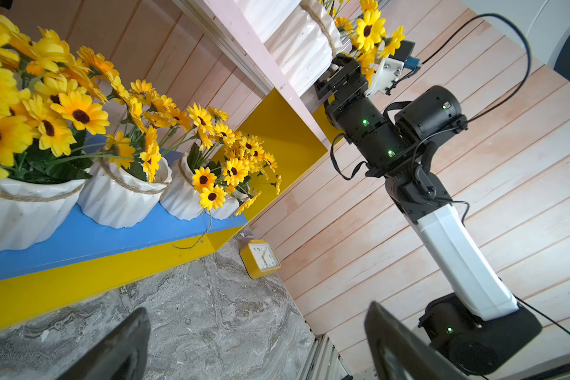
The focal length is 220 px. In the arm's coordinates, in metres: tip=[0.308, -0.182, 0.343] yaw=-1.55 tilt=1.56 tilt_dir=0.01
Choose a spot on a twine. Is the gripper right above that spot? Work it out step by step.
Twine: pixel (121, 182)
Where the gripper would land: below the image
Error right in the image ≈ -0.100 m
Error up in the image ≈ 0.156 m
Image right, in the arm's axes = (cos(yaw), sin(yaw)) = (cos(-1.55), sin(-1.55)) = (0.021, -1.000)
Image up, in the arm's axes = (-sin(yaw), cos(yaw)) = (1.000, 0.021)
Move = error right · image right + error up · image up = -0.100 · (0.021, -1.000) + 0.156 · (1.000, 0.021) = (0.154, 0.103) m
Target = tip + move = (0.308, -0.182) + (0.154, 0.103) = (0.462, -0.079) m
Length of the move = √(0.154² + 0.103²) = 0.185 m
Lined up (within 0.02 m)? 0.185 ≥ 0.02, so no
